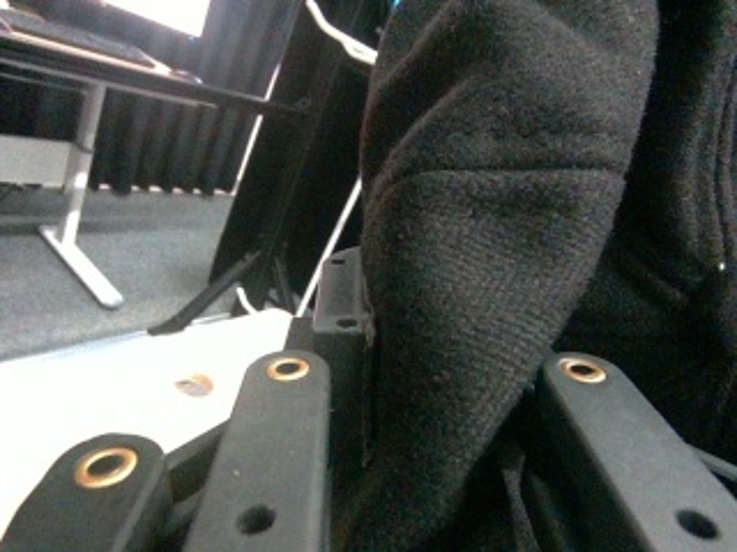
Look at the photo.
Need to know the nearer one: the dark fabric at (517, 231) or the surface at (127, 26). The dark fabric at (517, 231)
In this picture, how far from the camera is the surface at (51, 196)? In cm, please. 198.0 centimetres
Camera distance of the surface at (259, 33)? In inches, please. 84.2 inches
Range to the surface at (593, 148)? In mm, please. 72 millimetres
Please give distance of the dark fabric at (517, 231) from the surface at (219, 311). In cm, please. 168.9 centimetres
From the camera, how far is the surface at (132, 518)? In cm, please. 5.0 centimetres
